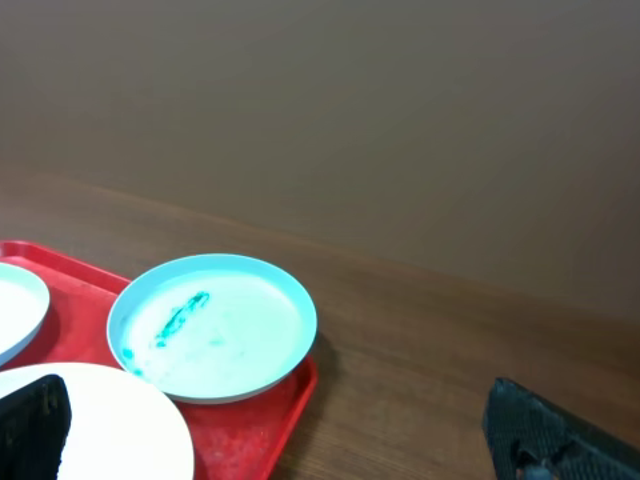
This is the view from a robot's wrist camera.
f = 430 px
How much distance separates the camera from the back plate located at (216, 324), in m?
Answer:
0.401 m.
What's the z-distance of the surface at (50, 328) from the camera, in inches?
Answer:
14.6 in.
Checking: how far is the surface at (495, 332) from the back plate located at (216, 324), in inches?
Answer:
12.4 in.
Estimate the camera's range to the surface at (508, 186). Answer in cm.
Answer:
56.9 cm.
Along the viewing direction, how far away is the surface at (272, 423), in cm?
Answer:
32.8 cm.
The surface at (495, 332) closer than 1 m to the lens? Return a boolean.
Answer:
True
